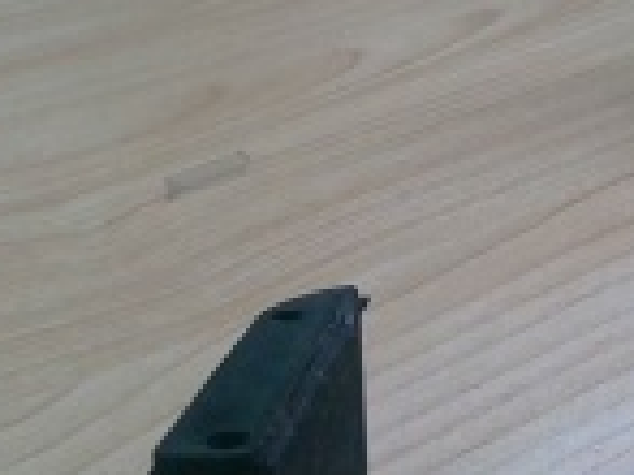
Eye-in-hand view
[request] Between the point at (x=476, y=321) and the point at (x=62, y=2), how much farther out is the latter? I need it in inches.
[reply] Depth difference is 5.5in.
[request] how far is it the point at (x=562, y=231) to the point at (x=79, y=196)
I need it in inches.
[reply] ~4.6in
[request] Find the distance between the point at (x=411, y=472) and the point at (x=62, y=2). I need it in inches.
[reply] Somewhere around 8.9in.
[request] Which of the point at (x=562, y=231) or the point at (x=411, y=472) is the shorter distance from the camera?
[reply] It's the point at (x=411, y=472).
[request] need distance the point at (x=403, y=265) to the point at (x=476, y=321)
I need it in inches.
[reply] Around 1.0in.
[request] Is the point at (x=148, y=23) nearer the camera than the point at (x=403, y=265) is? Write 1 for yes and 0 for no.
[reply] 0
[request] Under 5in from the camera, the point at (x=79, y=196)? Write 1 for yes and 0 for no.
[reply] 0
